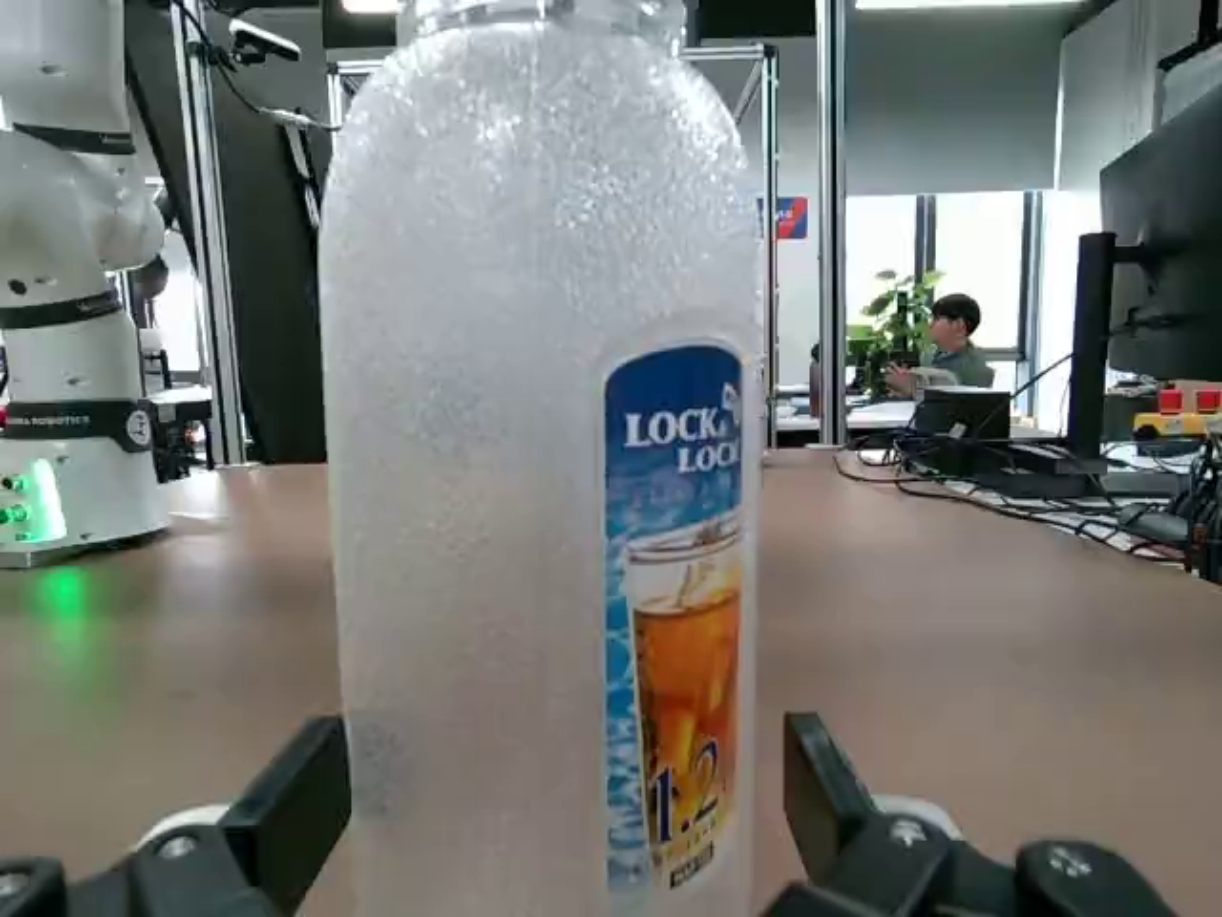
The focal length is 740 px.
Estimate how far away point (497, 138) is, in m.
0.113
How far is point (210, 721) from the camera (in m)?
0.368
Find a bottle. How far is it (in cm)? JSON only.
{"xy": [526, 497], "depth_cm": 11.9}
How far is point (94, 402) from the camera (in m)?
0.695
